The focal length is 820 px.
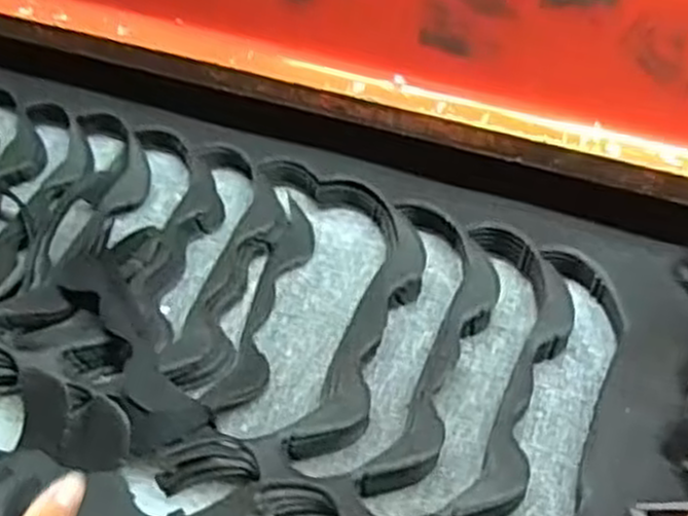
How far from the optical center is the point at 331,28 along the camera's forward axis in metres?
0.577

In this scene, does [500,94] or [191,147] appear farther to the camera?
[191,147]

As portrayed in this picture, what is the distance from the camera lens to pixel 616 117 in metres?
0.535

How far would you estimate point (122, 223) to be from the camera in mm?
612

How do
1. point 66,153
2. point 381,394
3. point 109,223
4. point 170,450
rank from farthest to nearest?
point 66,153, point 109,223, point 381,394, point 170,450

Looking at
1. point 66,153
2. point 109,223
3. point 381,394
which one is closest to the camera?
point 381,394

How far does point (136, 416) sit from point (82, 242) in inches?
6.53

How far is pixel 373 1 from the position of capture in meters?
0.548

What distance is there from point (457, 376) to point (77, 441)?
241 mm

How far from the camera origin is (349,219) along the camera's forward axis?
62.4 centimetres

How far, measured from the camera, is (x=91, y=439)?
48.2 centimetres

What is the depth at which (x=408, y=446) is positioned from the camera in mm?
472

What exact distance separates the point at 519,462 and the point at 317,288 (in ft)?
0.633

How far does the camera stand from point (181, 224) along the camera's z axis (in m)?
0.601

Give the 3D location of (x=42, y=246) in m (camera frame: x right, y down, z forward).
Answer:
(-0.218, -0.008, 0.588)

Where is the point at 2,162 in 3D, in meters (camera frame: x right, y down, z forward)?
(-0.274, -0.076, 0.654)

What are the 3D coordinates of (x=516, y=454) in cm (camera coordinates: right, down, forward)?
(9.8, 11.2, 46.4)

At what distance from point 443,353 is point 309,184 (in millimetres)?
176

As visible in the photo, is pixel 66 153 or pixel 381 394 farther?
pixel 66 153

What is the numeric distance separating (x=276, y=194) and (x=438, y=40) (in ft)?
0.526

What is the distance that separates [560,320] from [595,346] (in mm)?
39

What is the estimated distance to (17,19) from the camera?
0.654 meters
